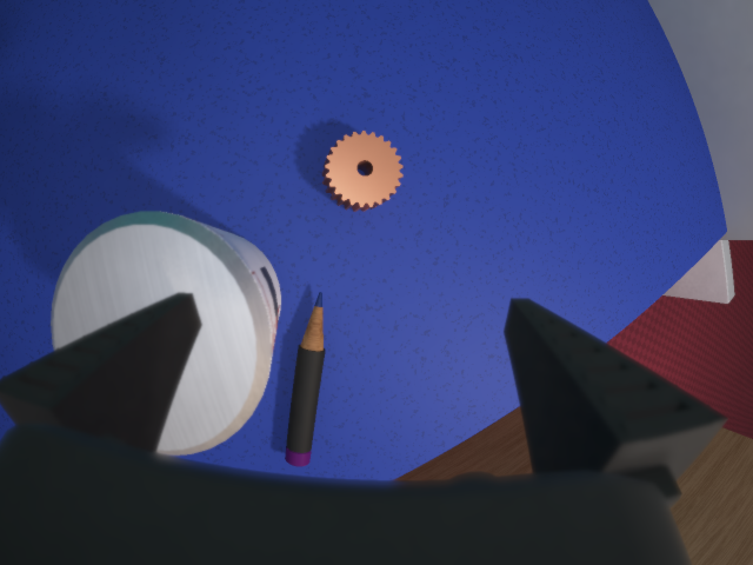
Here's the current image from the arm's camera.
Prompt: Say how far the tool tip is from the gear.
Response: 12.7 cm.

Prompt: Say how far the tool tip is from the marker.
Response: 12.9 cm.

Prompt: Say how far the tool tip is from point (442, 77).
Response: 20.0 cm.

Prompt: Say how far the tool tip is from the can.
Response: 3.6 cm.

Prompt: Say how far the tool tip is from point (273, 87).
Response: 17.3 cm.

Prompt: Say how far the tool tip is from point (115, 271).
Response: 6.6 cm.

